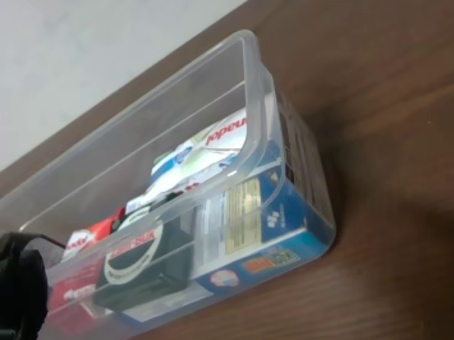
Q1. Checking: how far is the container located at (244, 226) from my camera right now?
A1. 26.1 cm

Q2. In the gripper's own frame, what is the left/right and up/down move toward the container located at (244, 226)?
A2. left 0.5 cm, then down 9.0 cm

